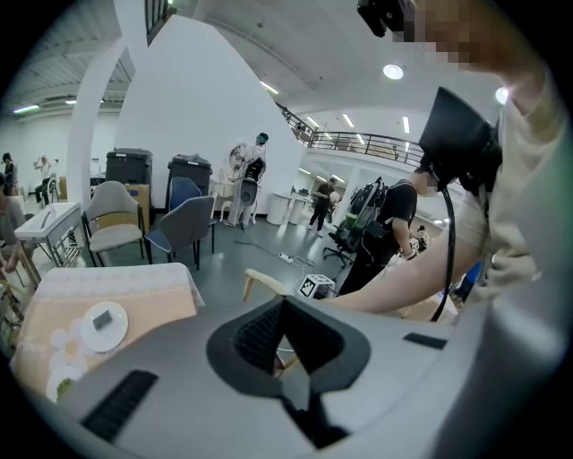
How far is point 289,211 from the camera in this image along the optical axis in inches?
151.28

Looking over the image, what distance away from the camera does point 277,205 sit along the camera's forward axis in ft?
10.553

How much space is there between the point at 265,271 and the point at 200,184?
145.5cm

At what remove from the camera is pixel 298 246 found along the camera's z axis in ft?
8.533

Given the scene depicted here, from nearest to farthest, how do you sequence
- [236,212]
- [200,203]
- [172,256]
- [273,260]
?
[200,203] < [172,256] < [273,260] < [236,212]

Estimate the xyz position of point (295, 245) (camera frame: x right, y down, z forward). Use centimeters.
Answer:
(22.1, 31.1, 259.3)

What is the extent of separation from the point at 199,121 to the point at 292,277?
286.5cm

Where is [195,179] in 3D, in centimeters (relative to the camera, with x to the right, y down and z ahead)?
(-117.1, -65.3, 153.9)

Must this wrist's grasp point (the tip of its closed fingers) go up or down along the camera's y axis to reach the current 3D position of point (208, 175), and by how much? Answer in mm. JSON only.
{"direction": "up", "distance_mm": 812}

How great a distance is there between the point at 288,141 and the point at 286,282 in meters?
3.247

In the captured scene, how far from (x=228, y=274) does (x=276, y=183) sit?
2610mm

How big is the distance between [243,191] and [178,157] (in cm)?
113.3

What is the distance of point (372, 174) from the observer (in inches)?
139.95

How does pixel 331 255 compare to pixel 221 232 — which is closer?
pixel 221 232

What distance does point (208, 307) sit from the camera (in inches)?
36.63

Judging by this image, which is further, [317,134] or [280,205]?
[317,134]

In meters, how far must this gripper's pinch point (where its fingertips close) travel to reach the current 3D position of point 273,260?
1.827

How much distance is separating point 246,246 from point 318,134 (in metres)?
5.433

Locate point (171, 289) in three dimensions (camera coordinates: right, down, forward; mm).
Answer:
(-375, 199, 349)

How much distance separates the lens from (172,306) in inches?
11.85

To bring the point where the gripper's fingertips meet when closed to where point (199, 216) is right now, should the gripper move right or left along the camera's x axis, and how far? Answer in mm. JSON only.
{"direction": "left", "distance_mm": 624}

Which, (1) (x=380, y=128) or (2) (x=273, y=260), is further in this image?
(1) (x=380, y=128)

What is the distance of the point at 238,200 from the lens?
92.16 inches

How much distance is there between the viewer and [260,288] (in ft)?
4.338

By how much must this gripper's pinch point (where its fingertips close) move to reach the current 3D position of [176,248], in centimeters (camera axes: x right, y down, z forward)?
(-78.0, 8.8, 70.6)

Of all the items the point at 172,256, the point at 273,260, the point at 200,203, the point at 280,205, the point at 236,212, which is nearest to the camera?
the point at 200,203

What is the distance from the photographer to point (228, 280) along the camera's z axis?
1.283 meters
